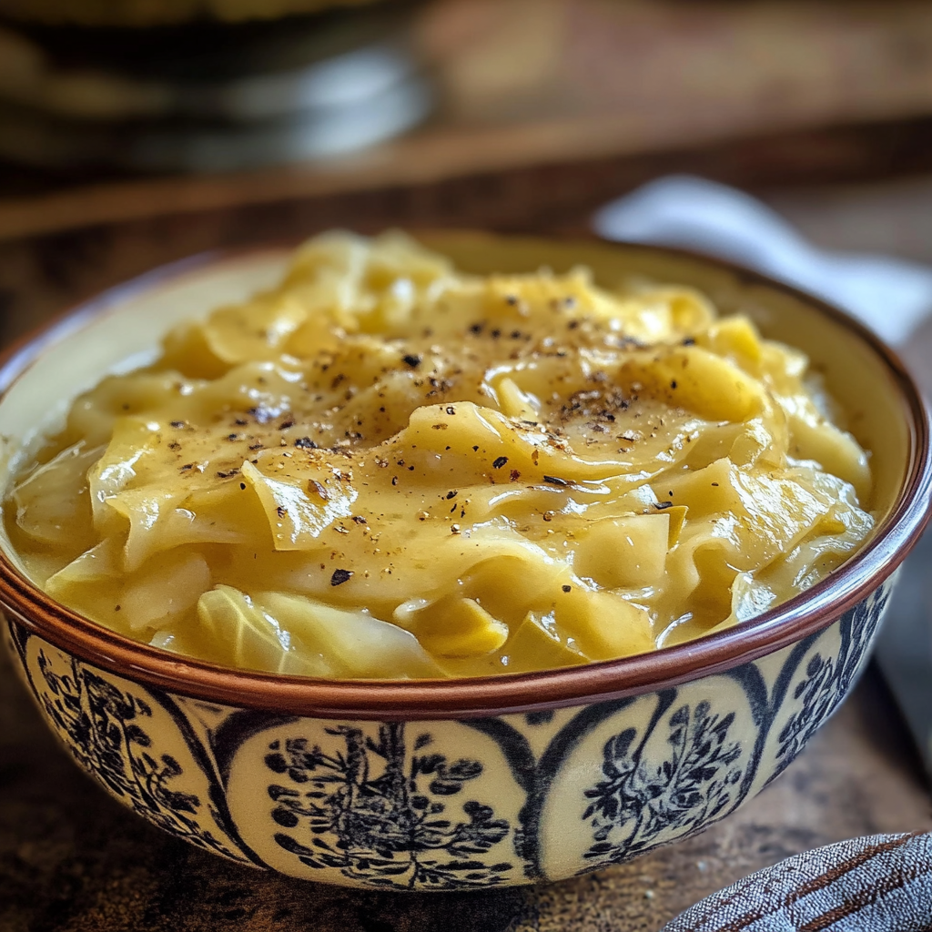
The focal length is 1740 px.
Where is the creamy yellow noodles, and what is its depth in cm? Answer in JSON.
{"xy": [442, 474], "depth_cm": 30.4}
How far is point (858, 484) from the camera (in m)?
0.324
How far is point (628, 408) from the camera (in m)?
0.326
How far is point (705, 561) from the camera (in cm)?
29.4
